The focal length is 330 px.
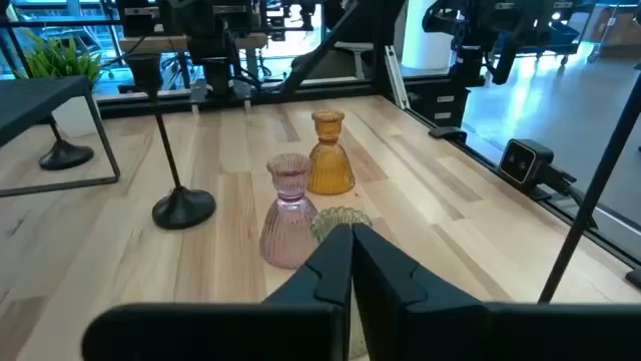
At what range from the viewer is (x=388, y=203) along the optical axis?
1.305 feet

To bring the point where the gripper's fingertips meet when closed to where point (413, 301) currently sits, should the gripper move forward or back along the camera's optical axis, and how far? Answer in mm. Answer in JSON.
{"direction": "back", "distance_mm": 51}

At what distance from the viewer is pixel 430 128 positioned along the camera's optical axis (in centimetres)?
61.1

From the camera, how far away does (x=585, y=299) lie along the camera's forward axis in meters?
0.270

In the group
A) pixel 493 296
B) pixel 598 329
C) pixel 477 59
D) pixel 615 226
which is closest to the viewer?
pixel 598 329

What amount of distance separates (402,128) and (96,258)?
0.503 m

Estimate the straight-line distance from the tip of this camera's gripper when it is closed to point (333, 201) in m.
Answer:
0.293

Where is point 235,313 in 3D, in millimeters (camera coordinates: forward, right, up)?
(35, -9, -14)

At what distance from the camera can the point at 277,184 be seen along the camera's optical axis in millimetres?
288

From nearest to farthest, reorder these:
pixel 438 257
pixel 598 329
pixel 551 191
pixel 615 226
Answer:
pixel 598 329 < pixel 438 257 < pixel 615 226 < pixel 551 191

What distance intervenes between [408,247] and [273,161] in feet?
0.523

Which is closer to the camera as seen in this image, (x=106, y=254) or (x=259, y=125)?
(x=106, y=254)

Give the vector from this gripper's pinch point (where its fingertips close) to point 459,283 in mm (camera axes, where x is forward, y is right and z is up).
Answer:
(179, 111, -70)

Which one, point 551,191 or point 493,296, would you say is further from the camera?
point 551,191

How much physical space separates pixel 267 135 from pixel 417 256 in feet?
1.187

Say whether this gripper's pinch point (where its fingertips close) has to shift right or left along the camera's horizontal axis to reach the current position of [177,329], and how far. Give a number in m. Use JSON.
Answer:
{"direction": "left", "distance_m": 0.026}

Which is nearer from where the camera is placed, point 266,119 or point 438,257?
point 438,257

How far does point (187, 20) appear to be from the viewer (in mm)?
491

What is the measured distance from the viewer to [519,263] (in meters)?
0.309

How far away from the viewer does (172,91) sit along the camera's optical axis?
2.497 feet

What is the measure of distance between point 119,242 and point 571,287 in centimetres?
43.6

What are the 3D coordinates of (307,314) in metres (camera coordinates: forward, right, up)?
(0.035, -0.002, -0.014)

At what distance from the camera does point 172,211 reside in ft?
1.193

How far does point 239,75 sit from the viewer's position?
2.392 ft

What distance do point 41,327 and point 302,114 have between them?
530mm

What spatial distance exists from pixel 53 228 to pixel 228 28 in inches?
15.32

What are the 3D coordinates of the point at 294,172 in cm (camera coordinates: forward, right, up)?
(27.9, -2.4, 0.9)
